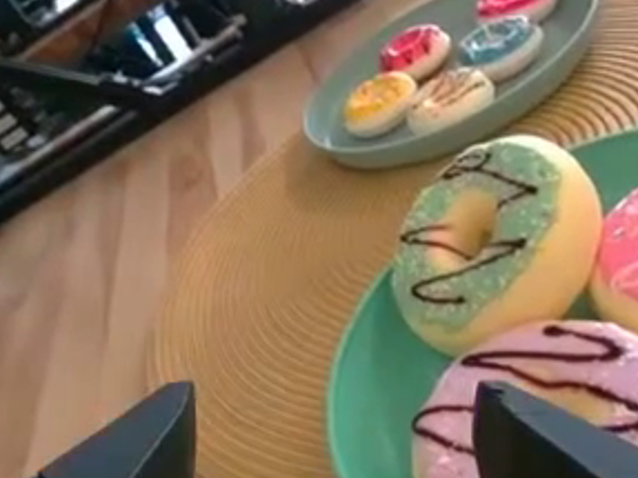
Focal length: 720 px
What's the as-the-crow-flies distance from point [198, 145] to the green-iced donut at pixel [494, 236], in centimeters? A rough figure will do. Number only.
41
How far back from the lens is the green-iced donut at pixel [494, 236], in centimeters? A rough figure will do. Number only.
25
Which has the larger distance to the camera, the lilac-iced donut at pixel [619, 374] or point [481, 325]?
point [481, 325]
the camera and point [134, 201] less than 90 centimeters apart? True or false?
True
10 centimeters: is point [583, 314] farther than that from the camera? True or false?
True
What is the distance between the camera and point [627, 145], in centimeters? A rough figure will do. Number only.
29
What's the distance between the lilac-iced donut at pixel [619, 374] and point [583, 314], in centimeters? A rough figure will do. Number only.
5
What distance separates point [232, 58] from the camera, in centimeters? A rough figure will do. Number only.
71
